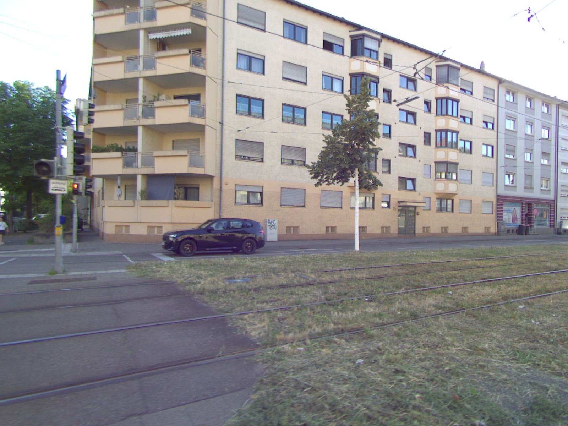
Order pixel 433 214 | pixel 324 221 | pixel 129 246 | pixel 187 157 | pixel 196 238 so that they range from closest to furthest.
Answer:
1. pixel 196 238
2. pixel 129 246
3. pixel 187 157
4. pixel 324 221
5. pixel 433 214

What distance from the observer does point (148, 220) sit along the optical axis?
2074 cm

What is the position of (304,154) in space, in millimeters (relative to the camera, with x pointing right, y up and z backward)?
(1471, 3992, -24770)

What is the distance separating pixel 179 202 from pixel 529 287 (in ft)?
57.6

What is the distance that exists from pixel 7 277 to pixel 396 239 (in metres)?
22.4

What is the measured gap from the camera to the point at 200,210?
2112cm

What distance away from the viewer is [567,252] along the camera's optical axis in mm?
14901

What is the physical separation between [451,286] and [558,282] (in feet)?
9.11

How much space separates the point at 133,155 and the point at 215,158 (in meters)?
4.80

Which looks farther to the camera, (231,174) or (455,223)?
(455,223)

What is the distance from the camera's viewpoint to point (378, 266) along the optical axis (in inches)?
401

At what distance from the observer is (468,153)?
3363 cm

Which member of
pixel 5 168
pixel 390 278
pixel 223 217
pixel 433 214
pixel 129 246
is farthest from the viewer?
pixel 5 168

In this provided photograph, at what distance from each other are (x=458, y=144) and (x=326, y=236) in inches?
791

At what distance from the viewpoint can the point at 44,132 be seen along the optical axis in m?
35.5

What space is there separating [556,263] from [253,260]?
32.1 ft

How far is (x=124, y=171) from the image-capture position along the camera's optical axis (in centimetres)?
2165

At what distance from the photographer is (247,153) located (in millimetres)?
22738

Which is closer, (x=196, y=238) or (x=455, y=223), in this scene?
(x=196, y=238)

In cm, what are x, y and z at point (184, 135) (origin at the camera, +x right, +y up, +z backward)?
(-637, 477, -2254)

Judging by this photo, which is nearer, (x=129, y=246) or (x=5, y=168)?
(x=129, y=246)

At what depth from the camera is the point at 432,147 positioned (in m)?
31.1

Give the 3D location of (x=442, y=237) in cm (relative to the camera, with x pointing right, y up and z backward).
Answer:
(1284, -191, -2790)
